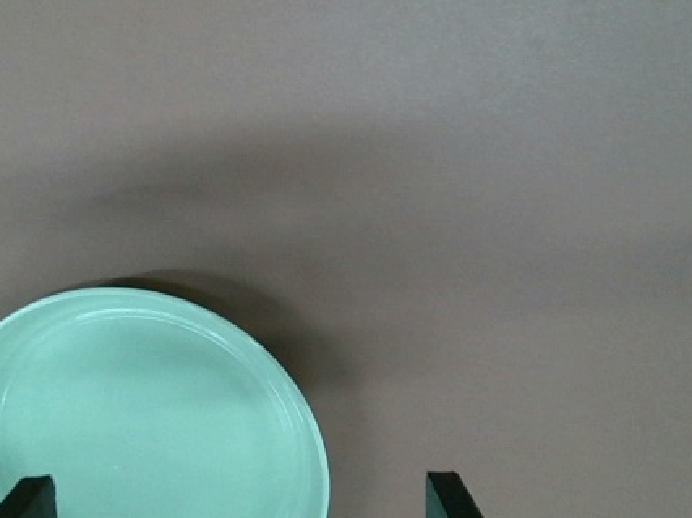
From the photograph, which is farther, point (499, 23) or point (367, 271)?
point (367, 271)

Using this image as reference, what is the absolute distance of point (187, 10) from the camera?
10.69 inches

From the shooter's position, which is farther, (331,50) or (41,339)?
(41,339)

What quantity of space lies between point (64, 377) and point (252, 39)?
0.193 m

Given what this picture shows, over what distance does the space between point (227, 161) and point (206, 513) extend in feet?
0.617

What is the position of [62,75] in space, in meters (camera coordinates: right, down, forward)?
(-0.131, -0.085, 0.278)

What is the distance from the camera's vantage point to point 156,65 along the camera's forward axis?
0.277 meters

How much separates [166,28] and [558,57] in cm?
17.2

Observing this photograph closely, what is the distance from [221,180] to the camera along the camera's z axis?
11.42 inches

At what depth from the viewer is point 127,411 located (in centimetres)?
31.6

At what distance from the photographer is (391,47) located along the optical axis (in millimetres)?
276

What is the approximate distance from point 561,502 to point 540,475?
0.019 m

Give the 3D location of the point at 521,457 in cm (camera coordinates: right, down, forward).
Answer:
(8.7, 10.0, 32.5)

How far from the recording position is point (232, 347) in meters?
0.300

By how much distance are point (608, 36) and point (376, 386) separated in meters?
0.189

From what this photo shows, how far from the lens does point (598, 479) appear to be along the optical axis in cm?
32.8

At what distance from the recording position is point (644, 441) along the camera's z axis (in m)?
0.323

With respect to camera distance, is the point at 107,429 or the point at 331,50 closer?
the point at 331,50

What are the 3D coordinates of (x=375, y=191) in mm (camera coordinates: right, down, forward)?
(13, -31, 292)

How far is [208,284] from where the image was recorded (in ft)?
0.992

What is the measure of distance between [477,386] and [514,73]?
0.148 meters
